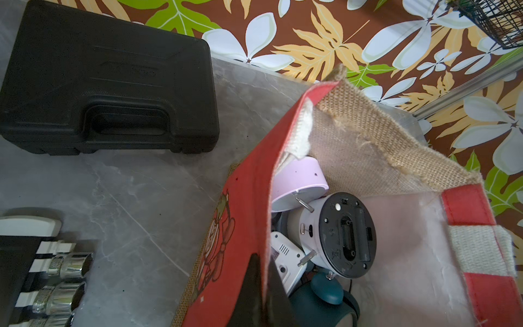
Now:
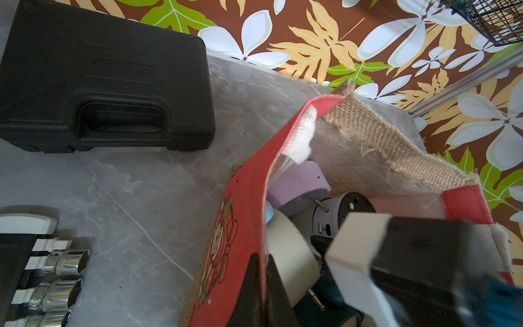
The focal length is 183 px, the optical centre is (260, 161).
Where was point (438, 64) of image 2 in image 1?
[443, 67]
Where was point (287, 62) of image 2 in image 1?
[291, 64]
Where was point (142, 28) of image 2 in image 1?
[147, 31]
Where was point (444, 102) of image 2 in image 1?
[449, 104]
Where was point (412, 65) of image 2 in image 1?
[417, 68]
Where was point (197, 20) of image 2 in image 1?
[201, 22]
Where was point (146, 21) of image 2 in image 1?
[151, 24]
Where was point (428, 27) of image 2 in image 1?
[433, 30]
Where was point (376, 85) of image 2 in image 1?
[380, 87]
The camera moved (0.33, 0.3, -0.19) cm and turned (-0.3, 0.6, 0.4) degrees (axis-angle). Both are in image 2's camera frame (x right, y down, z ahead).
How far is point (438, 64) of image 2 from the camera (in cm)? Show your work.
Same point in image 1: (443, 67)
Lens distortion: small, but non-square pixels can throw off triangulation
Depth by eye ≈ 54.9 cm
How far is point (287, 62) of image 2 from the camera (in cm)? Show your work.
Same point in image 1: (291, 64)
Lens distortion: small, but non-square pixels can throw off triangulation
Depth by eye ≈ 49.1 cm
